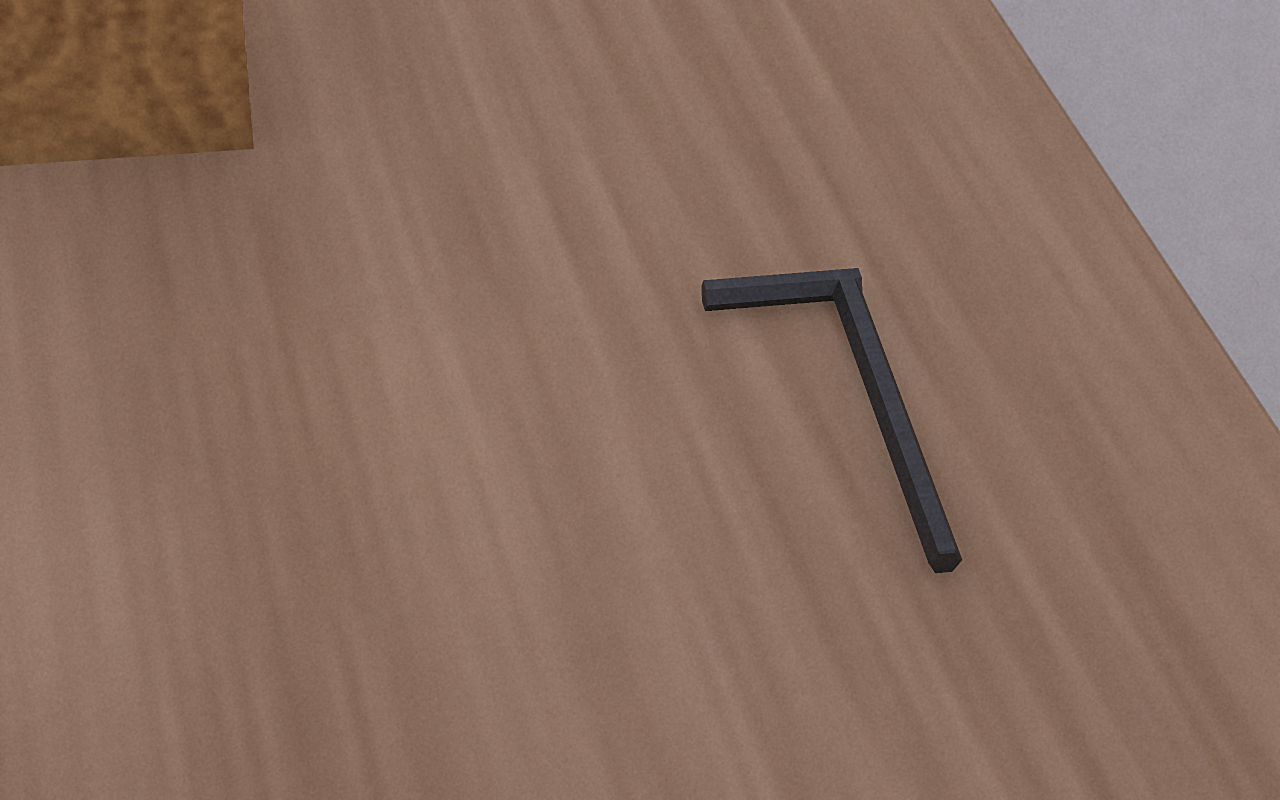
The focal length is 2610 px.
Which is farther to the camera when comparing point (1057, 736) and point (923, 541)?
point (923, 541)

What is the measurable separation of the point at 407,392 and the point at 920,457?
0.247ft

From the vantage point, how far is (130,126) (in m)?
0.42

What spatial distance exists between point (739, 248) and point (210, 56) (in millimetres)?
89

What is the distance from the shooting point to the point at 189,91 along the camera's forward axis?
418 millimetres

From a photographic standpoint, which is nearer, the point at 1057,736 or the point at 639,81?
the point at 1057,736

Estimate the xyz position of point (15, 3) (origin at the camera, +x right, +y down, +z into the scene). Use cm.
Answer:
(-9.6, -6.1, 40.3)

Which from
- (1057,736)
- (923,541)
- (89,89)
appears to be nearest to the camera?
(1057,736)

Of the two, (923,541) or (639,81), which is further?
(639,81)

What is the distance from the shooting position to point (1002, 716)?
13.18 inches

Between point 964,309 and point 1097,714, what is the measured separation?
84 mm

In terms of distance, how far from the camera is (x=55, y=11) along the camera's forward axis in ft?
1.33

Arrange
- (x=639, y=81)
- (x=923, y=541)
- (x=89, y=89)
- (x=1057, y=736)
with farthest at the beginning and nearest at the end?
1. (x=639, y=81)
2. (x=89, y=89)
3. (x=923, y=541)
4. (x=1057, y=736)

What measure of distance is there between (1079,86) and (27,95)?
0.45 meters

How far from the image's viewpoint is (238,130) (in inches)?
16.70

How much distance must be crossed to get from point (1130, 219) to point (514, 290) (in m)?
0.10

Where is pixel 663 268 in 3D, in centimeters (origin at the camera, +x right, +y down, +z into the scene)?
(0.4, -2.0, 40.5)

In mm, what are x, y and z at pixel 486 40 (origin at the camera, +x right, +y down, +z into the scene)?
(-27, -62, 454)

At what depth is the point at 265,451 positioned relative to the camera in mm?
370

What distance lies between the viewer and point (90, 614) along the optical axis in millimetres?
344

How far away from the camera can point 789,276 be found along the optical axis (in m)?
0.40

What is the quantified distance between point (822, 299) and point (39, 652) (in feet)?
0.43

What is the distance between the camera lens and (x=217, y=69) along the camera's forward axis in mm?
416
